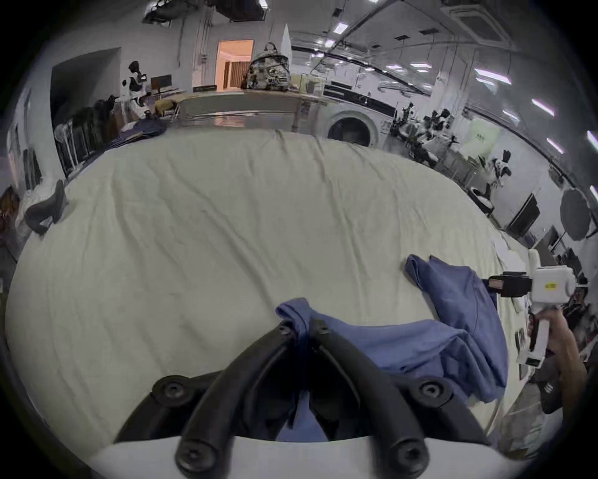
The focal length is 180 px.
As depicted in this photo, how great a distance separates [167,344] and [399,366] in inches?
9.84

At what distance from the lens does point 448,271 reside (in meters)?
0.272

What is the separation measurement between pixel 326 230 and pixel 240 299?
176 millimetres

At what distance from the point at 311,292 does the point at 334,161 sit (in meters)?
0.438

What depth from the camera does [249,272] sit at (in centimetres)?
21.8

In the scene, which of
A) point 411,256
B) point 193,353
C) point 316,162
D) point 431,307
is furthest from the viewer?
point 316,162

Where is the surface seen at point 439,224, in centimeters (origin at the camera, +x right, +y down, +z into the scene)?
(39.4, -4.3, 39.8)

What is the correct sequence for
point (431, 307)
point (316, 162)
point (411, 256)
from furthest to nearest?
point (316, 162) → point (411, 256) → point (431, 307)

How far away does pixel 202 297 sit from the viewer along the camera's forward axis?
0.598ft

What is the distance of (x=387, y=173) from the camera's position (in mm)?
542

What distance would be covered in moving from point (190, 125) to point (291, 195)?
2.385 ft

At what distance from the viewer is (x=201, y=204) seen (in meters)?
0.278

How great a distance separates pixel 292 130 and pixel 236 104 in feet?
1.908

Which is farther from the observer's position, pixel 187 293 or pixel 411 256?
pixel 411 256

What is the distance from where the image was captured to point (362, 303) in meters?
0.221

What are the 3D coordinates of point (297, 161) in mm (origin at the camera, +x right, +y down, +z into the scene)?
(-6, -218, 462)

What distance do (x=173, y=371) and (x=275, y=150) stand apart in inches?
21.84

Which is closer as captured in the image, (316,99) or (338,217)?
(338,217)

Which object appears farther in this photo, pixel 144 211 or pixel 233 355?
pixel 144 211

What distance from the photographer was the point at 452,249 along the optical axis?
1.121 feet

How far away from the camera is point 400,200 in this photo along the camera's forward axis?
0.432 m

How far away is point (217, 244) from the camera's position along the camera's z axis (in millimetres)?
235

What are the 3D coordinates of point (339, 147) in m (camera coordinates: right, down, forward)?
(0.159, -0.372, 0.639)
